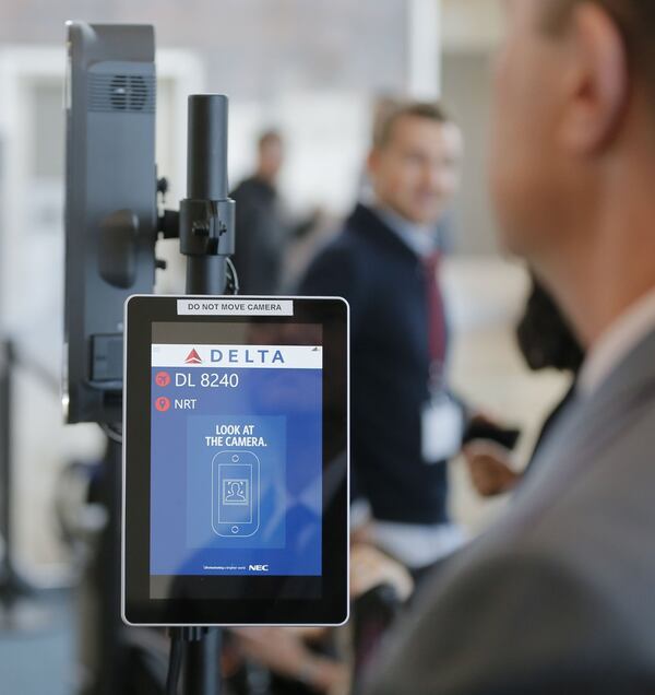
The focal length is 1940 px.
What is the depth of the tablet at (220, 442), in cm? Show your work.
Edge pixels: (235, 296), (235, 626)
Physical size ≈ 25.8 cm
Size in pixels = 626 - 296 = 330 px
Depth = focal length × physical size / size in pixels = 1940 × 25.8 / 330 = 151.7 cm
